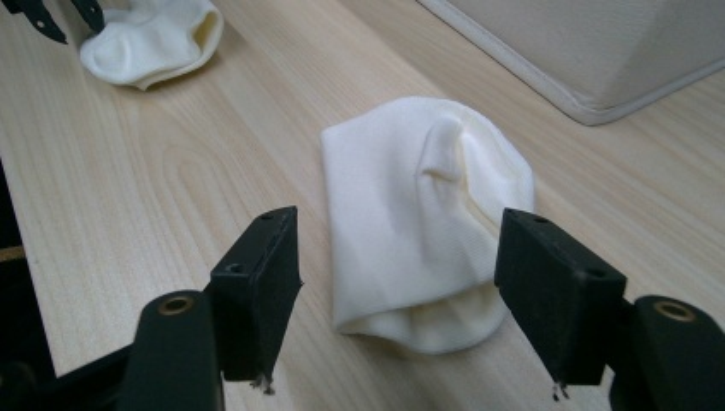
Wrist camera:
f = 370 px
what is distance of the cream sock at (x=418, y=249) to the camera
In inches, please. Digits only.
4.8
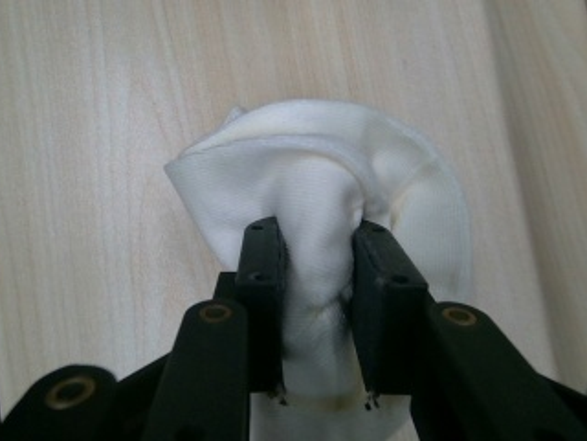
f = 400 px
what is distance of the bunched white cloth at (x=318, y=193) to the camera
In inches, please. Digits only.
3.7
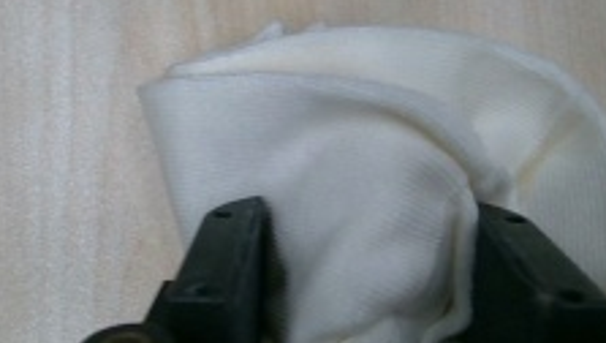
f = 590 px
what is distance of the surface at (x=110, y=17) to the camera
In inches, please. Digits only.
4.6
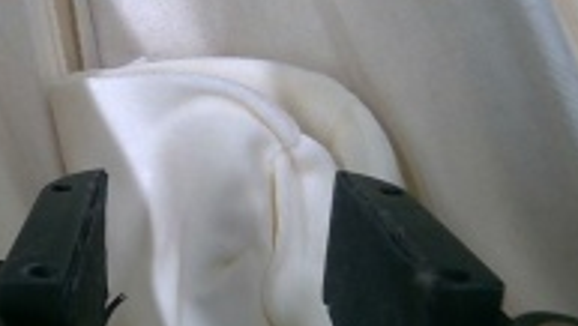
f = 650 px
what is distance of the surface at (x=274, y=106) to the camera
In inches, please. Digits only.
5.9
